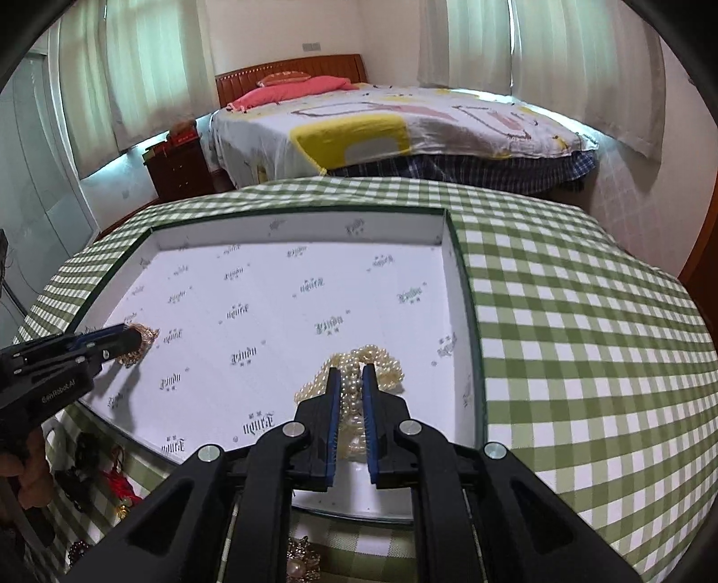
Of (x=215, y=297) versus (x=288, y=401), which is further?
(x=215, y=297)

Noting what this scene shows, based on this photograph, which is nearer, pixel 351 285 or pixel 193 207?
pixel 351 285

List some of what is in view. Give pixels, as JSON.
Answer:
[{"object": "pearl strand", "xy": [381, 358]}]

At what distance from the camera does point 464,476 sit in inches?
2.47

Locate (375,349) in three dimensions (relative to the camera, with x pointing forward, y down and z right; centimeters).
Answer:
(15.5, 2.3, 1.5)

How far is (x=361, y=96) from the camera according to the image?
827 mm

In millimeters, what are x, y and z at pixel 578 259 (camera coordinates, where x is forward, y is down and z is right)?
(202, -50, 230)

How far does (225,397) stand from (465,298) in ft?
0.494

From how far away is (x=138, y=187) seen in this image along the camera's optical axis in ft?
5.519

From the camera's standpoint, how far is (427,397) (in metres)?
0.137

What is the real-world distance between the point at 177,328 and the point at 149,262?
0.148 m

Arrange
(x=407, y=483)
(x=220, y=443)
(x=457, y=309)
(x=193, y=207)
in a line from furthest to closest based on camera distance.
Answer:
1. (x=193, y=207)
2. (x=457, y=309)
3. (x=220, y=443)
4. (x=407, y=483)

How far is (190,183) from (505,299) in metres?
2.195

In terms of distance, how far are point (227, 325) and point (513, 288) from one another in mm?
218

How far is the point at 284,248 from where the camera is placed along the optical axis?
24.1 centimetres

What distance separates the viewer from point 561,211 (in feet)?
1.008

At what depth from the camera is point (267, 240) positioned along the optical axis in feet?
0.821

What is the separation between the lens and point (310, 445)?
0.076 meters
